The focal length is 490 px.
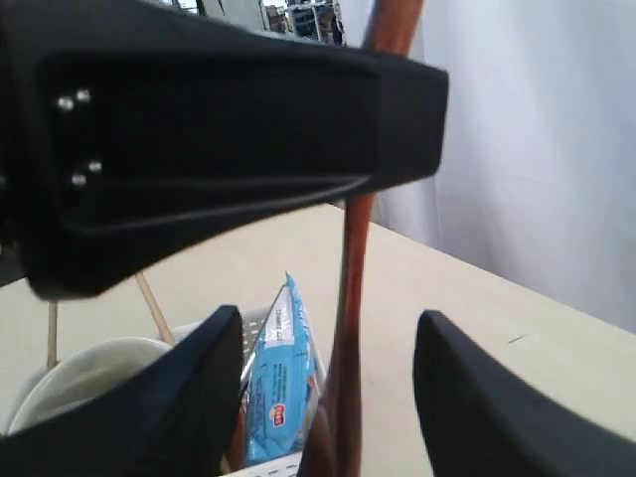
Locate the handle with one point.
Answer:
(355, 288)

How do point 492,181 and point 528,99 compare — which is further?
point 492,181

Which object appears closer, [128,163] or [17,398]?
[128,163]

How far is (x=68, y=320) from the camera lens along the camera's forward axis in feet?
1.992

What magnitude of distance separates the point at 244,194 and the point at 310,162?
0.013 m

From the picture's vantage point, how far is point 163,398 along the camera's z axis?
0.242ft

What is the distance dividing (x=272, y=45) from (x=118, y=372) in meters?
0.339

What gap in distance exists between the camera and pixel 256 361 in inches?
12.70

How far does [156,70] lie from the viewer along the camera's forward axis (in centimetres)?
6.9

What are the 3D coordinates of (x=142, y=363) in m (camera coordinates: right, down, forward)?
(-0.122, 0.102, 0.346)

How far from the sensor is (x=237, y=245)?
2.330 feet

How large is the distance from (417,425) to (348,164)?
34.5cm

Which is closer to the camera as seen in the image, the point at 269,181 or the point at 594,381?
the point at 269,181

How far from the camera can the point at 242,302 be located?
0.575 meters

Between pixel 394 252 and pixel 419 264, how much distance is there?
4.4 centimetres

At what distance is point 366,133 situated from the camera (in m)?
0.087

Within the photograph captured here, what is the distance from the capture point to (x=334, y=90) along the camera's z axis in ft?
0.270

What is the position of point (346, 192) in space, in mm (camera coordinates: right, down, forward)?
(5, -5, 88)
